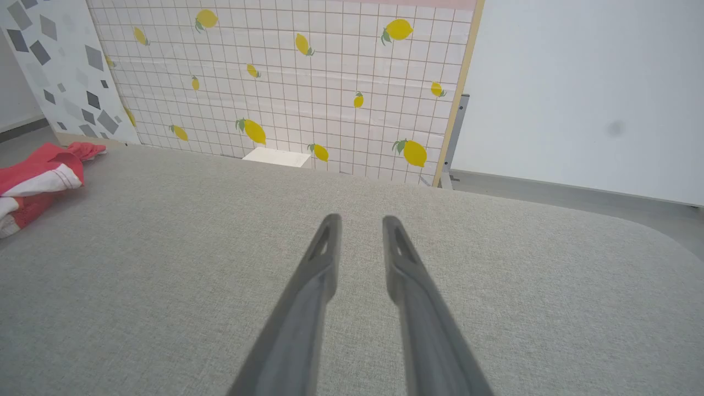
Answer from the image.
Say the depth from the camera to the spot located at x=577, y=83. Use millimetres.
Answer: 849mm.
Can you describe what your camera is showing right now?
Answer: Two grey gripper fingers reach over a grey, textured surface with a crumpled red and white cloth on the left, in front of a lemon-patterned grid panel and a pale wall.
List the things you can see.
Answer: Gripper fingers, red and white cloth, grey surface, lemon-print panel, grey-diamond-patterned panel, flat white piece, pale wall
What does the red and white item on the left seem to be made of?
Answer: Fabric
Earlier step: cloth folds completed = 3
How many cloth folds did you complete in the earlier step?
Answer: 3 folds
